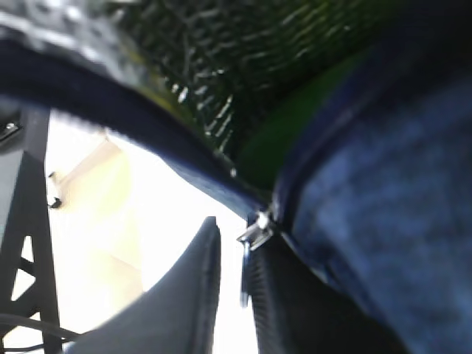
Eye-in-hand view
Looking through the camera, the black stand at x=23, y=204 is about 0.349 m away.
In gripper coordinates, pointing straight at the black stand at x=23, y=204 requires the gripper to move down.
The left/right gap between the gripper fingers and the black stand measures 0.198 m left.
